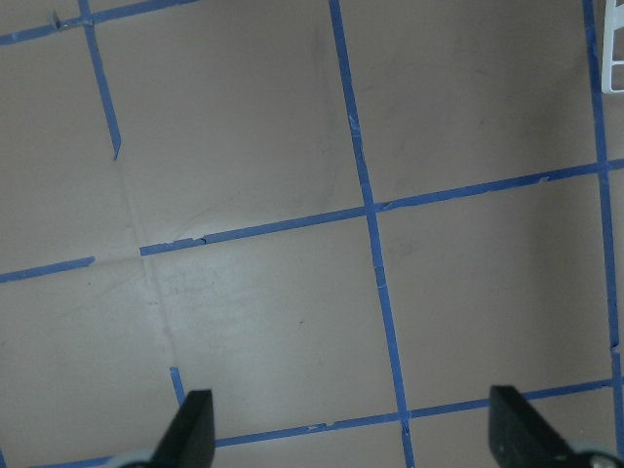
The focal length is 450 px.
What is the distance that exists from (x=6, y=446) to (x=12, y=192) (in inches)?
12.23

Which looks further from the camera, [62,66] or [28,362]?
[28,362]

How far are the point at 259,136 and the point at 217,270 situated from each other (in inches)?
5.93

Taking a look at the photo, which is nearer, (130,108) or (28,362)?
(130,108)

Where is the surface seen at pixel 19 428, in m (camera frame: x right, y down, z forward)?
(-0.352, 0.232, 0.537)

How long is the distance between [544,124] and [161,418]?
526mm

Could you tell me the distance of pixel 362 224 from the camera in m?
0.476

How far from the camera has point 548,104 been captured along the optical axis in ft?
1.466

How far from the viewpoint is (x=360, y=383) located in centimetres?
51.0

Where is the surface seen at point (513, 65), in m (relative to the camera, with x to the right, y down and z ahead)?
(0.194, -0.164, 0.441)

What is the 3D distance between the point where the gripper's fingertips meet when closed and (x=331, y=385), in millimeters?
369

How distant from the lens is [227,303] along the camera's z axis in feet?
1.633

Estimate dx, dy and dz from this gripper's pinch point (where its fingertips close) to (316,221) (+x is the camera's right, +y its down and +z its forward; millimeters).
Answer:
(-9, -71, 317)

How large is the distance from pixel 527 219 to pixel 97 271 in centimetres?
46.3

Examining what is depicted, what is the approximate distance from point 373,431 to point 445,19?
0.445 m

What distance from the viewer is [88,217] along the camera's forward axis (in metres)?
0.485

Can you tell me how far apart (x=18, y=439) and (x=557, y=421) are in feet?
2.074

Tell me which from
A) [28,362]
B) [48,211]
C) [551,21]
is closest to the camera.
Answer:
[551,21]

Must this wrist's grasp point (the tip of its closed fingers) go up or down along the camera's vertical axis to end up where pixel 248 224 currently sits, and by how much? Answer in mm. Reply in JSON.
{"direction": "up", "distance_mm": 68}

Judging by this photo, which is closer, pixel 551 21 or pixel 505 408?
pixel 505 408

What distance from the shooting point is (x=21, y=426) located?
536 mm

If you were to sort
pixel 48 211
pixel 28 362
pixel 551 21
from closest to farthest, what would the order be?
pixel 551 21 < pixel 48 211 < pixel 28 362

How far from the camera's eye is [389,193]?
0.469m

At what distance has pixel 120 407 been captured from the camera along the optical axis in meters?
0.526

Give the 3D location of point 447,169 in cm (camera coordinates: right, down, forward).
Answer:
(13.5, -6.6, 46.2)

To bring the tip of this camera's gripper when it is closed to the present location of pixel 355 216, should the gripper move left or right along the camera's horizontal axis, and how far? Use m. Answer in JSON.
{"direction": "right", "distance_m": 0.032}

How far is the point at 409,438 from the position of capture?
1.706ft
